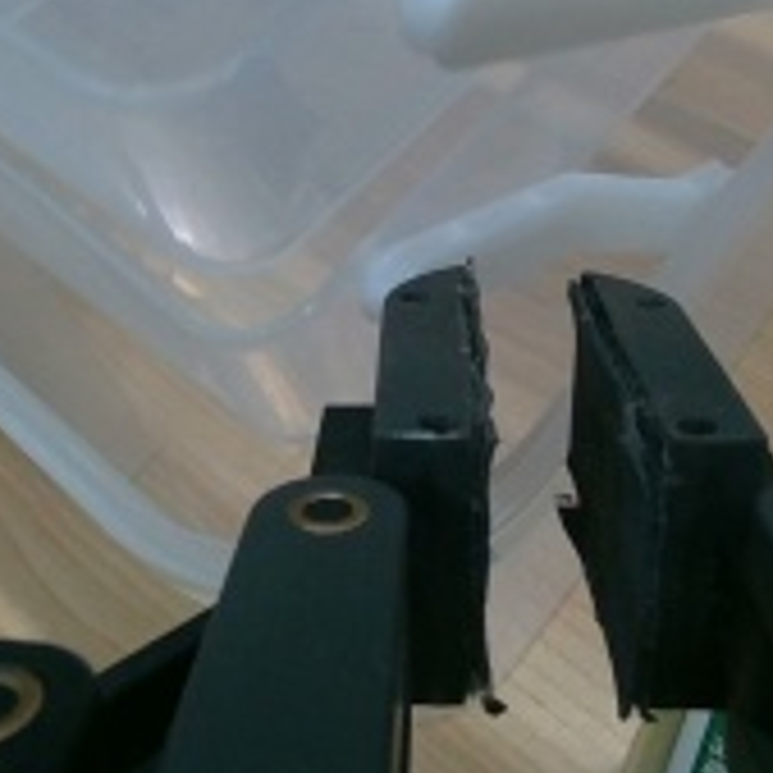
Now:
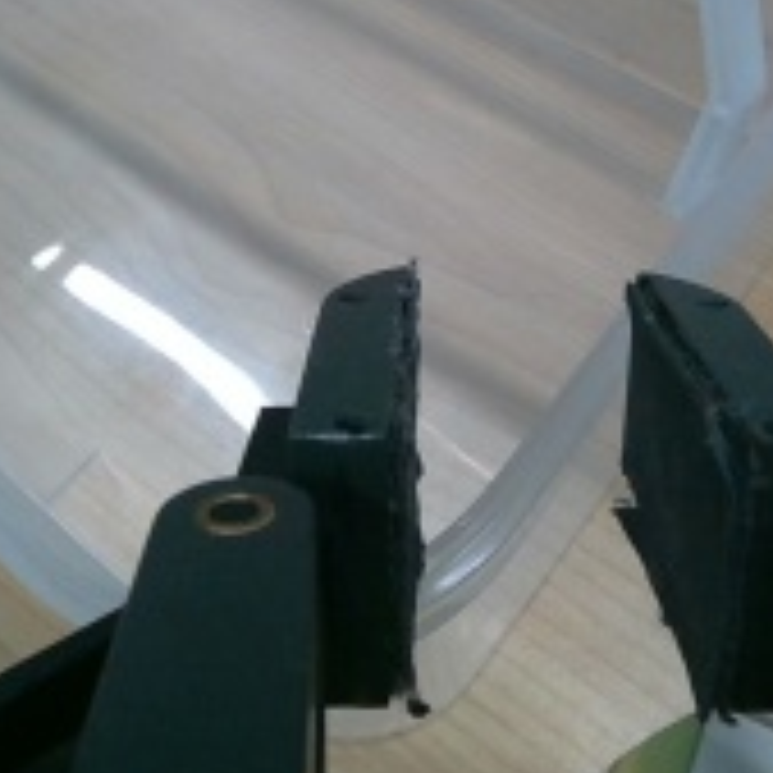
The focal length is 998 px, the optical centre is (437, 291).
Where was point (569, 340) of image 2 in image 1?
hidden
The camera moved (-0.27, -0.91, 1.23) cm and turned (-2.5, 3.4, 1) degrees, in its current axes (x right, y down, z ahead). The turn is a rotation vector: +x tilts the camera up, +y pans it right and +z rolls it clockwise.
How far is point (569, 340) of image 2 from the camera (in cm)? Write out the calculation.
In image 1: hidden, so can't triangulate
Depth ≈ 22.6 cm
